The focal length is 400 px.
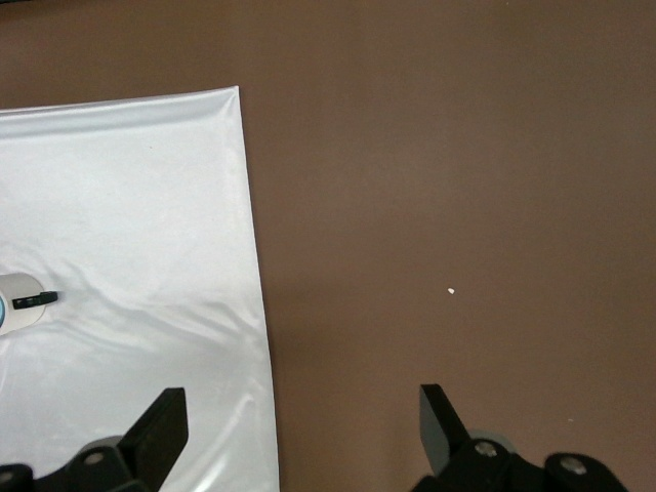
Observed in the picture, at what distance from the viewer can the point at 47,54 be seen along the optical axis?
613mm

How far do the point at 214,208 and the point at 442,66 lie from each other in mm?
419

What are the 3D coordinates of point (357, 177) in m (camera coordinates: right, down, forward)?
(0.042, -0.109, 0.623)

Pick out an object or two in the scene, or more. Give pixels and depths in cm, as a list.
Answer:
- white mug [17,301]: 56.3 cm

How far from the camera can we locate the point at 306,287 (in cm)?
63.4

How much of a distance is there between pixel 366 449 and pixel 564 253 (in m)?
0.451

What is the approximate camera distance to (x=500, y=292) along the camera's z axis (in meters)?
0.633

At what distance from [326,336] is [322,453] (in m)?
0.197

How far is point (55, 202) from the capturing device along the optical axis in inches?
24.69

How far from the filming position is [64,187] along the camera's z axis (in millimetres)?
626

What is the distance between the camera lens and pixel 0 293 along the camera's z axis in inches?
21.59

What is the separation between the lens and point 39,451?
65.3cm

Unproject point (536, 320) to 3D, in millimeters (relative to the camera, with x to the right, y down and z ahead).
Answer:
(332, 117, 636)

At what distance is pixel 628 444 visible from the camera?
649mm

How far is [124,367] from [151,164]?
0.332 m
